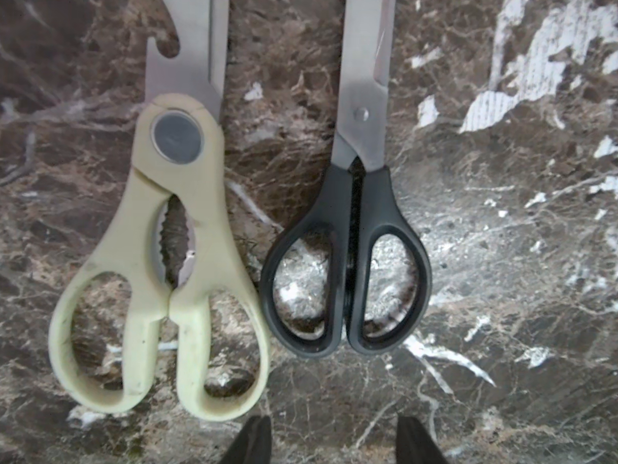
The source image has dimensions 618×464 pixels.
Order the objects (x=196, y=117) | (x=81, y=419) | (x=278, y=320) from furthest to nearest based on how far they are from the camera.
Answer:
1. (x=81, y=419)
2. (x=278, y=320)
3. (x=196, y=117)

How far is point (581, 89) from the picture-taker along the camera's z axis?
0.381 feet

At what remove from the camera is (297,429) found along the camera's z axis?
0.17 metres

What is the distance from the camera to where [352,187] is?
11.8 cm

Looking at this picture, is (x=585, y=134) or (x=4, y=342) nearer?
(x=585, y=134)

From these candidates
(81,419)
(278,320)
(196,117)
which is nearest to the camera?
(196,117)

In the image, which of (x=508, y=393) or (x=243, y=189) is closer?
(x=243, y=189)

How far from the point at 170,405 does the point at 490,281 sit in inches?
6.02

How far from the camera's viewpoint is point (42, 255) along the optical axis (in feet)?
0.43

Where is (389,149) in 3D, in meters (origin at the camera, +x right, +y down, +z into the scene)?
(0.030, -0.028, 0.122)

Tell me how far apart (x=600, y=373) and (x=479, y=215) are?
0.384ft

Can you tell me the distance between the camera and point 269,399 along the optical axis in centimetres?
16.1

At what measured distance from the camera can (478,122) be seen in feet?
0.39

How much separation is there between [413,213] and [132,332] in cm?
11.3

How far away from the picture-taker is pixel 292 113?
117mm

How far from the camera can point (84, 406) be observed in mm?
158

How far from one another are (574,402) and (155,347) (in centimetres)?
21.0

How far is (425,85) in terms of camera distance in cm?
11.5

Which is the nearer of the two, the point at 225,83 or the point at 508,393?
the point at 225,83

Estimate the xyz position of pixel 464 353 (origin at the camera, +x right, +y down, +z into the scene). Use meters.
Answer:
(0.074, 0.054, 0.156)

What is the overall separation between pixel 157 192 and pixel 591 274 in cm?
18.0

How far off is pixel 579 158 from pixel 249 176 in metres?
0.13

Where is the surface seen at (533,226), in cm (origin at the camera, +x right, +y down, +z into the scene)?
(9.3, -0.2, 13.4)
